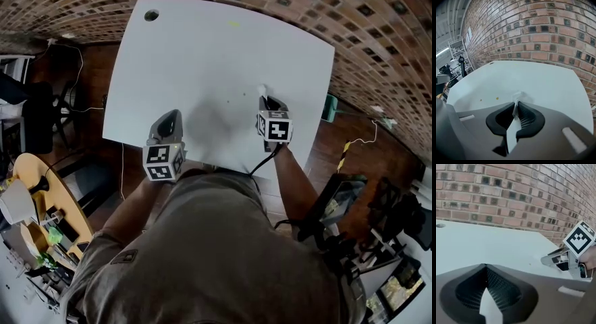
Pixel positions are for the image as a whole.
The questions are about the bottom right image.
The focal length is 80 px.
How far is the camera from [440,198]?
0.28 m

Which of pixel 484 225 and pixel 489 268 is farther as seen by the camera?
pixel 484 225

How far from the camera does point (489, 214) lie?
0.47 meters

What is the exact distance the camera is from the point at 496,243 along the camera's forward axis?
360 mm

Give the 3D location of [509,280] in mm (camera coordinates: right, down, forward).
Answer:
(-5, 35, 79)

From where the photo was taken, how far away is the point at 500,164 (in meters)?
0.33

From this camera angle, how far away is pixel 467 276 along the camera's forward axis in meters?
0.07

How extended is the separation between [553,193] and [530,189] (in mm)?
229

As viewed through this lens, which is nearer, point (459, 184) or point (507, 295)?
point (507, 295)

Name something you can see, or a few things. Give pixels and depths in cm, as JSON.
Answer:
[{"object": "brick wall", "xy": [475, 168], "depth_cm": 28.4}]

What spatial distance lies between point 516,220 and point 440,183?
571mm

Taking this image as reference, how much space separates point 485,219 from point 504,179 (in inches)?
11.45

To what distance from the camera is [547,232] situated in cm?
79.2

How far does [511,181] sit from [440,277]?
56.0 centimetres

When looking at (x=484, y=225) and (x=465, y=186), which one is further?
(x=484, y=225)

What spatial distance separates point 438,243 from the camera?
20.7 centimetres

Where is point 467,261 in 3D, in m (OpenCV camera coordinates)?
(-0.138, 0.059, 0.216)

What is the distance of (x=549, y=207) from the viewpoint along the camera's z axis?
64.9 centimetres
